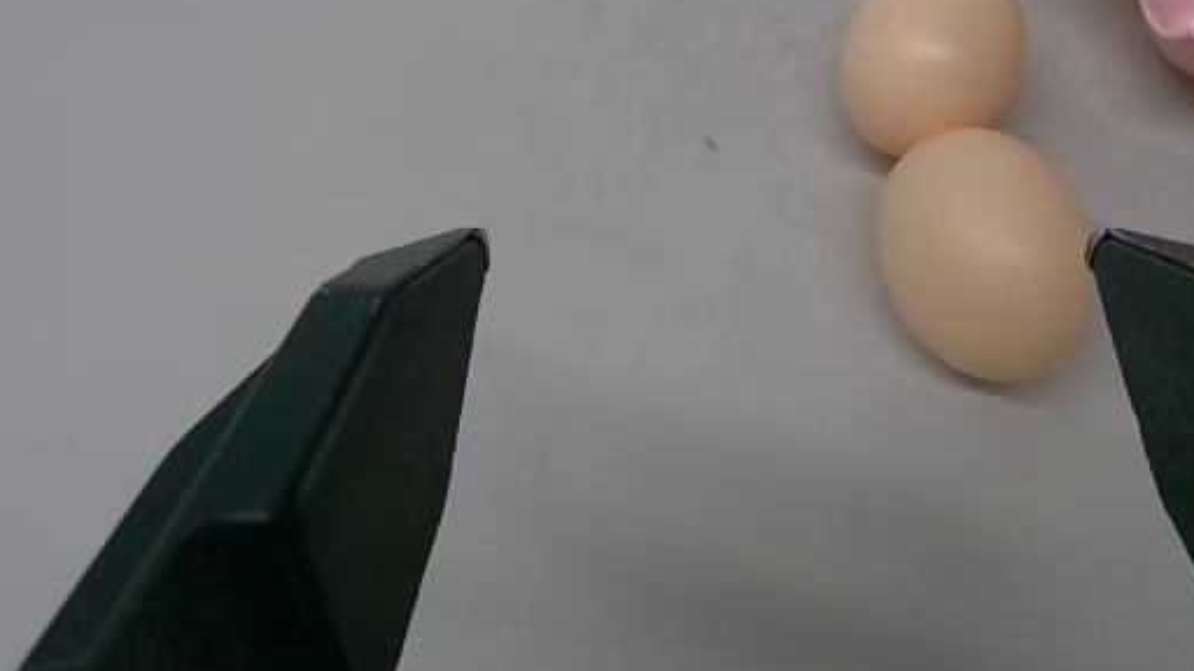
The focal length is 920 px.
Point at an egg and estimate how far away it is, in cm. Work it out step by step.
Location: (985, 273)
Edge pixels: (985, 131), (985, 378)
Apparent size = 378 - 131 = 247 px
Physical size ≈ 4.7 cm
Distance = focal length × physical size / apparent size = 920 × 4.7 / 247 = 17.5 cm
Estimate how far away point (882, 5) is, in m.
0.20
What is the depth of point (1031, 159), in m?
0.17
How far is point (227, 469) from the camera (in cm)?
6.1
